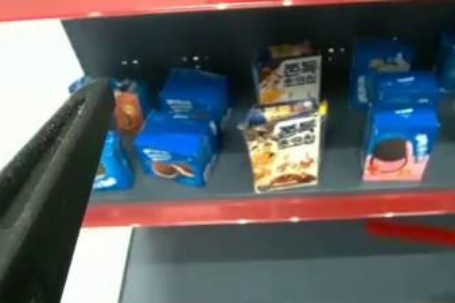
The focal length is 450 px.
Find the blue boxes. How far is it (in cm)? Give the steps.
Location: (183, 135)
Endpoints: (134, 139), (215, 155)
Size in pixels = √((215 - 134)² + (155 - 139)²) = 83 px
Actual size ≈ 13.2 cm
Depth = focal length · actual size / size in pixels = 450 · 13.2 / 83 = 71.6 cm
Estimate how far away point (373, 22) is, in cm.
80.8
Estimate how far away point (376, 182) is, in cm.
72.3
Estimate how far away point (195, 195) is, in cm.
73.6
